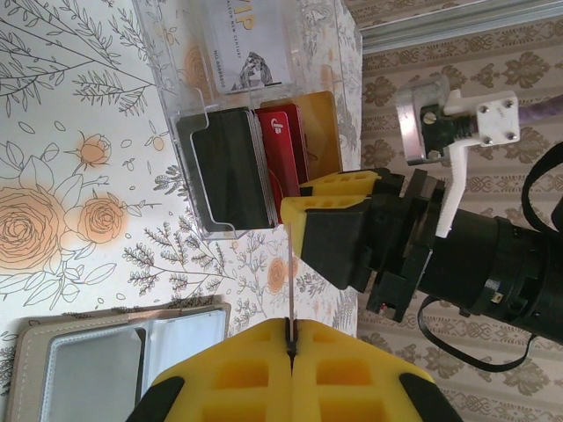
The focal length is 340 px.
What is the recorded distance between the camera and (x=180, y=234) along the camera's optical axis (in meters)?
0.252

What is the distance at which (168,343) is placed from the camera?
22.9 centimetres

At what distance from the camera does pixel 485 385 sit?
24.69 inches

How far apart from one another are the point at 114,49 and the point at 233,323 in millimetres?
234

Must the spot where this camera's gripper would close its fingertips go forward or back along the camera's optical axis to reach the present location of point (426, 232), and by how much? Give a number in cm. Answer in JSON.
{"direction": "forward", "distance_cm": 8.2}

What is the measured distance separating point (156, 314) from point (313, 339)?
0.591 ft

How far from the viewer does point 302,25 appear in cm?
43.8

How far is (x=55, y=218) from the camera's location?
0.567ft

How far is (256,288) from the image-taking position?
1.136 ft

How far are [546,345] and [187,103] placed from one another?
699 mm

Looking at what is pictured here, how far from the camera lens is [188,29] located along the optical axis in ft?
0.839

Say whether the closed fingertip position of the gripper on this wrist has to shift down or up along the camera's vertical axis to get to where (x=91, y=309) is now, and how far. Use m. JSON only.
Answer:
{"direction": "down", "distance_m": 0.020}

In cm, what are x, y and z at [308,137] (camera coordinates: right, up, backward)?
(1.8, 5.7, -26.5)

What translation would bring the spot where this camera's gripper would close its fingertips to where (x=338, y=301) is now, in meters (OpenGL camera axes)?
(0.089, -0.117, -0.486)

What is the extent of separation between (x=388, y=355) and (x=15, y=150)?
17.9cm

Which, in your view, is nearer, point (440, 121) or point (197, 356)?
point (197, 356)

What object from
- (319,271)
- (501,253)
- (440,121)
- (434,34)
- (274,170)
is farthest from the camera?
(434,34)

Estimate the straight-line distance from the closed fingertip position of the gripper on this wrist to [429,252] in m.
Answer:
0.102

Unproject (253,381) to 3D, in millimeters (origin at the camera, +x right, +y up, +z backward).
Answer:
(-6, -35, -70)

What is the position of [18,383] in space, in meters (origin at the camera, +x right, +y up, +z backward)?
(-0.122, -0.079, -0.156)

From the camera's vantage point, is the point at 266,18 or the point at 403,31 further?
the point at 403,31

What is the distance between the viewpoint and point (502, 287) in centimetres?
18.2

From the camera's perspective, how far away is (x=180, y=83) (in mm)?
250

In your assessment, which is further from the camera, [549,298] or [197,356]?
[549,298]

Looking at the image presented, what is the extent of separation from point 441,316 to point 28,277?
692 millimetres

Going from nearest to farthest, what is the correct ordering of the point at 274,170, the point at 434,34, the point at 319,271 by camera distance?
the point at 319,271 < the point at 274,170 < the point at 434,34

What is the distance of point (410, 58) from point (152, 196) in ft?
2.277
